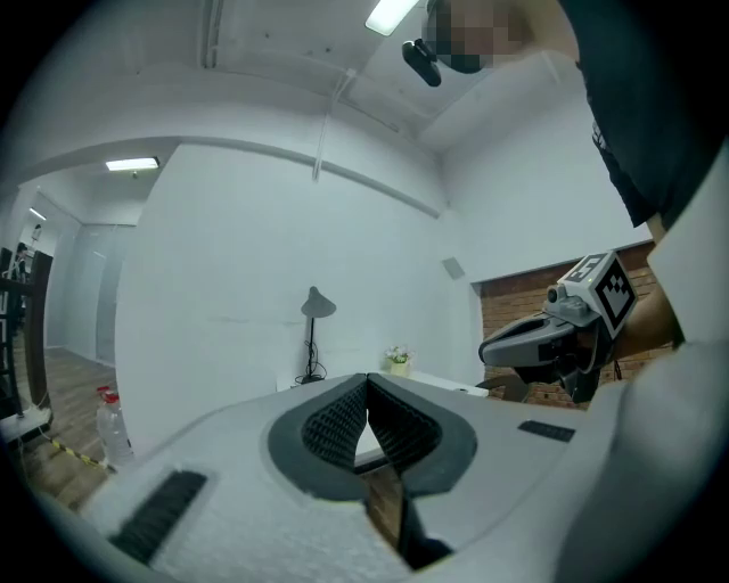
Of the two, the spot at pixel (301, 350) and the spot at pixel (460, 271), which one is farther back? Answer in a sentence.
Depth comparison of the spot at pixel (301, 350) and the spot at pixel (460, 271): the farther is the spot at pixel (460, 271).
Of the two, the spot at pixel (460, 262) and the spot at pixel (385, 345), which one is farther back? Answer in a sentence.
Depth comparison of the spot at pixel (460, 262) and the spot at pixel (385, 345): the farther is the spot at pixel (460, 262).
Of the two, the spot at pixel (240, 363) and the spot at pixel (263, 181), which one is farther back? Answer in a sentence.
Depth comparison of the spot at pixel (240, 363) and the spot at pixel (263, 181): the farther is the spot at pixel (263, 181).
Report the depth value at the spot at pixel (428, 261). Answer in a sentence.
The depth of the spot at pixel (428, 261) is 57.0in.
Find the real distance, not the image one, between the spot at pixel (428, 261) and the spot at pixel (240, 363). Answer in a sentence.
Measured in 3D, the distance from the spot at pixel (428, 261) to the spot at pixel (240, 363) is 59.7in.
